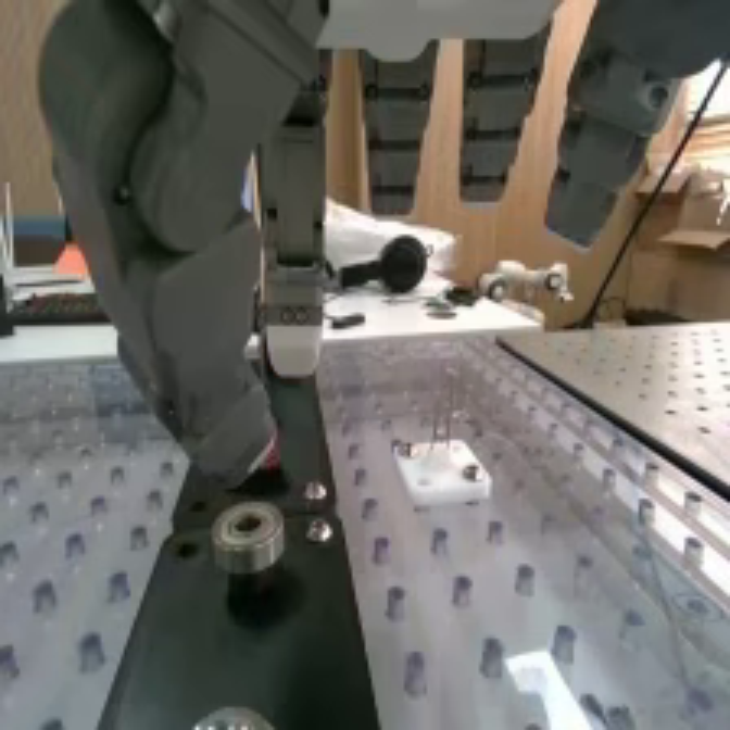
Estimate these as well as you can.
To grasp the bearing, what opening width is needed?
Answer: Maybe 2.2 cm.
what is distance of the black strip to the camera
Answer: Around 13.3 cm.
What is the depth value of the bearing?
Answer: It's about 14.2 cm away.
